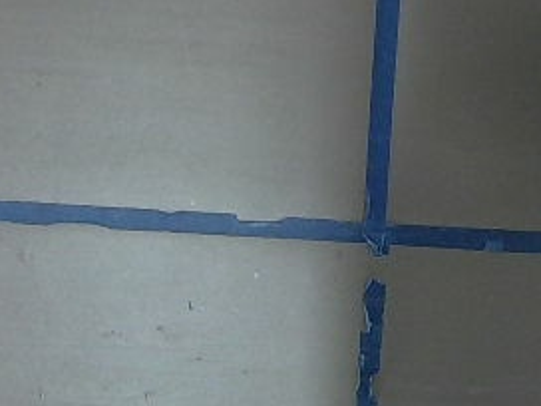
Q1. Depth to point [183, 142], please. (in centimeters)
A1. 40.3 centimeters

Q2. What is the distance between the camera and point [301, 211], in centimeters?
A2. 40.6 centimeters

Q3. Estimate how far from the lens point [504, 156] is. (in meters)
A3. 0.393 meters

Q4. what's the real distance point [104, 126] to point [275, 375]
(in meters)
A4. 0.136 meters

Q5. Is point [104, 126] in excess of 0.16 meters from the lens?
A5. yep

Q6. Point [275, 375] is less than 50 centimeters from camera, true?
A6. yep

